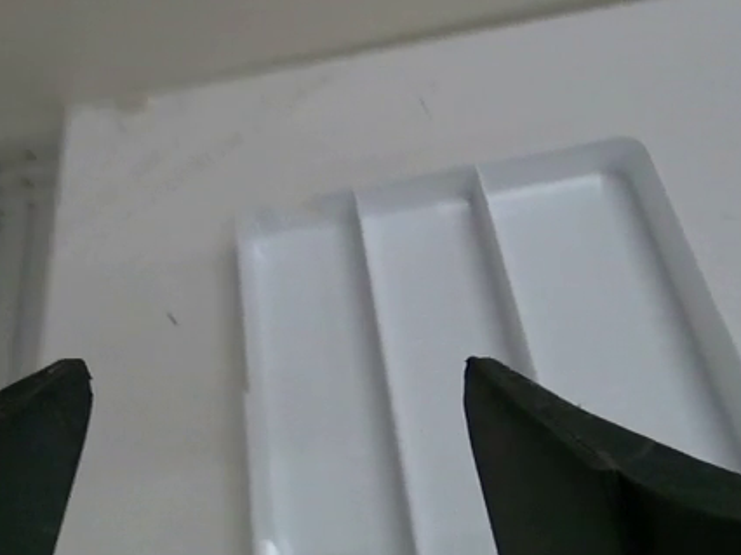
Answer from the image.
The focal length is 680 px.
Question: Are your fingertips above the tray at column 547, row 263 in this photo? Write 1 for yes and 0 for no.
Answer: 0

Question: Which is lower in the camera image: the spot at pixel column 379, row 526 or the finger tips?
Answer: the spot at pixel column 379, row 526

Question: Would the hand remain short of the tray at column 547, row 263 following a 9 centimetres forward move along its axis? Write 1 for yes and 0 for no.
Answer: 1

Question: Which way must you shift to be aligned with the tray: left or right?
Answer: right

